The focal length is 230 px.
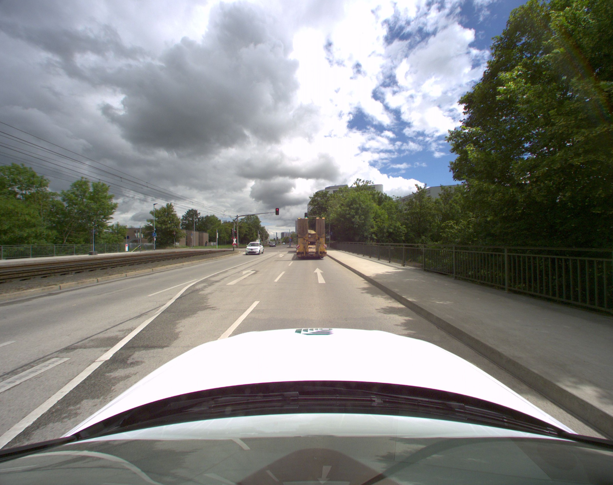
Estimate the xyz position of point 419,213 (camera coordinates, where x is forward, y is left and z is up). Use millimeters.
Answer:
(37614, -17859, 4543)

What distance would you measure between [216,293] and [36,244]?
28.4m

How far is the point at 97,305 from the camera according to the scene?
574 cm

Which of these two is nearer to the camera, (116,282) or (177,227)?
(116,282)

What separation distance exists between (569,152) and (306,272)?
915 centimetres

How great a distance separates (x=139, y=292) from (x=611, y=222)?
11944 mm

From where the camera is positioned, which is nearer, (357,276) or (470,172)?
(470,172)

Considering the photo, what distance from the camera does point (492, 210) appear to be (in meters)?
6.44

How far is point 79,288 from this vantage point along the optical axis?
820 cm

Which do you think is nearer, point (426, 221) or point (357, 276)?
point (357, 276)

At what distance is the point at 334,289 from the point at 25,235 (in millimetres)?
31284

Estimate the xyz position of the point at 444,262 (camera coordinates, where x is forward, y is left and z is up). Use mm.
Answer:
(8748, -5110, -786)

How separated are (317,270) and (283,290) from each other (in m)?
5.08

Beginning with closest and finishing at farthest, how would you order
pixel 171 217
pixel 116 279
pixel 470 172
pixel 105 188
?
pixel 470 172, pixel 116 279, pixel 105 188, pixel 171 217

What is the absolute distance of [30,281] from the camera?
28.0 ft

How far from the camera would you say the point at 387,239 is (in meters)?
36.8

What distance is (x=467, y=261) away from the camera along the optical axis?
8097 millimetres

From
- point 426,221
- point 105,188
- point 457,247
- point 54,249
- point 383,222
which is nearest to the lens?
point 457,247

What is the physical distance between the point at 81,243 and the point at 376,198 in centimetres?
5054

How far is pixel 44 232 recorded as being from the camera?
2318 cm

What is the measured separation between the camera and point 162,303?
5.93m

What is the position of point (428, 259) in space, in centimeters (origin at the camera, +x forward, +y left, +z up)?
(992, -508, -78)

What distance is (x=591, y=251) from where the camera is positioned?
14.3 feet
